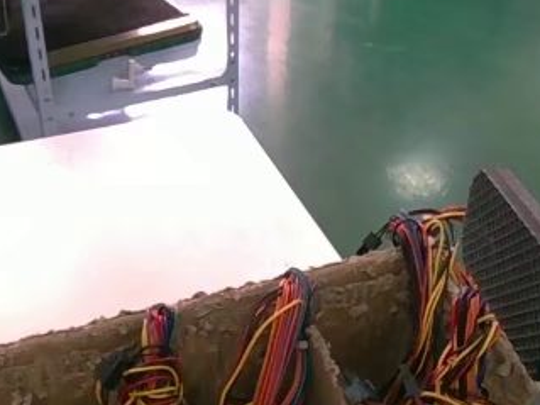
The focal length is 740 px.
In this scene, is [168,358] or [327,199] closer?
[168,358]

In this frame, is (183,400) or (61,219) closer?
(183,400)

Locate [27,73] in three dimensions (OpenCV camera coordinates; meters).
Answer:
(-0.580, -0.306, 1.691)

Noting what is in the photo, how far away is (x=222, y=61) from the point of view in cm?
195.8

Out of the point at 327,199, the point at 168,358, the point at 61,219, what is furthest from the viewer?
the point at 327,199

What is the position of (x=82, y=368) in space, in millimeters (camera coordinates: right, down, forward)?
(-115, 100, 446)

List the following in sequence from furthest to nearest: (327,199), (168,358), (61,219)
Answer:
1. (327,199)
2. (61,219)
3. (168,358)

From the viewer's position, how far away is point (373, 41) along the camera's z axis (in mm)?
2872

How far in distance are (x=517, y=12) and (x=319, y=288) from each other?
2.91 m

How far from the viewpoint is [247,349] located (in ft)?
1.48

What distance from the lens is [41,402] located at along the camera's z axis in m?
0.44

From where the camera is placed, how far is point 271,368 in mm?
448

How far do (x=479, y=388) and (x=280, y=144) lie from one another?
1.89 meters

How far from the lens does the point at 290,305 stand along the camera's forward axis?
0.45 m

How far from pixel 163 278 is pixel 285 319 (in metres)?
0.46

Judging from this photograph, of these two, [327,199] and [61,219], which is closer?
[61,219]

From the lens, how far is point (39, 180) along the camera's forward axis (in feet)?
3.34

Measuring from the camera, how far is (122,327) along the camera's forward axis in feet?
1.47

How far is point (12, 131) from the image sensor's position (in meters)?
2.26

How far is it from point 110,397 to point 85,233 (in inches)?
20.74

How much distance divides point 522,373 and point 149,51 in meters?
1.60

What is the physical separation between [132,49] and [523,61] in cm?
156.6

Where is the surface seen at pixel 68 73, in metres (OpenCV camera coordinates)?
(-0.506, -0.321, 1.784)
